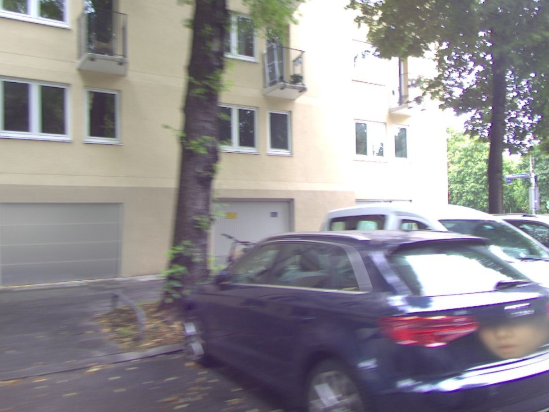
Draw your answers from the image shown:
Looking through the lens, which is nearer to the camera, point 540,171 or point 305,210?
point 305,210

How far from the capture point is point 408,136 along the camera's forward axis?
17694mm

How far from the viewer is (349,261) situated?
2957mm

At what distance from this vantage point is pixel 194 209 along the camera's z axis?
6.84 m

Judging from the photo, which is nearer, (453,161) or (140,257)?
(140,257)

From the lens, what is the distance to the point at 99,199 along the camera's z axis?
11809 millimetres

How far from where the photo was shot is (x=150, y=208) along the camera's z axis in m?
12.4

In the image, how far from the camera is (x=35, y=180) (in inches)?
429

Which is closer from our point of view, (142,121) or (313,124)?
(142,121)

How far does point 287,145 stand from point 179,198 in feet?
27.5

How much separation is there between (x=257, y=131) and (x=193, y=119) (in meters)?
7.38

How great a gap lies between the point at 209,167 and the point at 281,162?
7.81 metres

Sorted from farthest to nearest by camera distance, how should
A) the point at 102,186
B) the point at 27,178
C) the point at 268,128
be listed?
the point at 268,128 > the point at 102,186 > the point at 27,178

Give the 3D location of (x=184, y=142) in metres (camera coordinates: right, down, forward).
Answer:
(-1.39, -0.93, 6.86)

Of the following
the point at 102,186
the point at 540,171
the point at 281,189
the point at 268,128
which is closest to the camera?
the point at 102,186

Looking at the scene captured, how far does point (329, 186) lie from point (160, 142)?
6035 millimetres

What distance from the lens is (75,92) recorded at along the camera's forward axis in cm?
1142

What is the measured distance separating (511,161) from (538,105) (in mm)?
59497

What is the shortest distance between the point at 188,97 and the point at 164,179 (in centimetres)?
595

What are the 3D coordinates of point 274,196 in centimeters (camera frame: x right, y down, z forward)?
(1, -29, 1454)

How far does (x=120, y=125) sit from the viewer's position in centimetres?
1198

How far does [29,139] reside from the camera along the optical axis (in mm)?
10827

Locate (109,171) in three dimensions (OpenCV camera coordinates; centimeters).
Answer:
(-438, -87, 1181)
